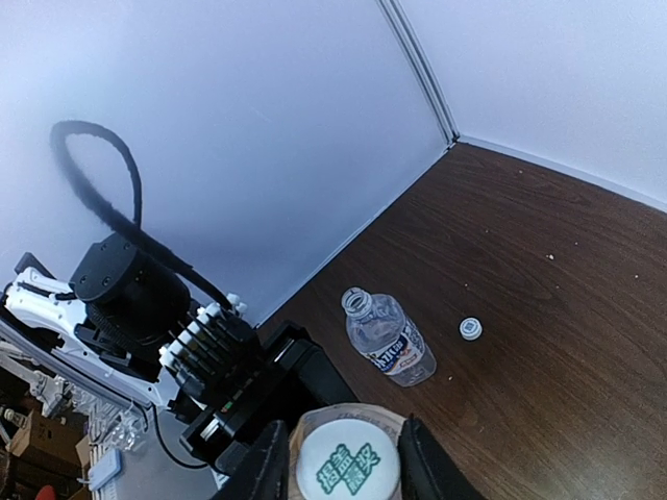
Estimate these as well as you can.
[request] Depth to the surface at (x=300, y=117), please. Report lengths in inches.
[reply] 24.8 inches.
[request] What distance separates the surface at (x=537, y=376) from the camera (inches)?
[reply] 14.8 inches.
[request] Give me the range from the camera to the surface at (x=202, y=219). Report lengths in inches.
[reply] 24.2 inches.
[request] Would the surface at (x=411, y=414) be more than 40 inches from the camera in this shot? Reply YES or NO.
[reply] NO.
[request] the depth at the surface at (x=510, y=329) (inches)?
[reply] 17.2 inches.
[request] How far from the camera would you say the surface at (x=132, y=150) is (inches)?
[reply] 20.0 inches.
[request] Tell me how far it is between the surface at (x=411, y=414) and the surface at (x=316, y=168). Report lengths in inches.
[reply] 18.9 inches.
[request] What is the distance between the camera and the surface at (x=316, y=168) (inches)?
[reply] 27.1 inches.
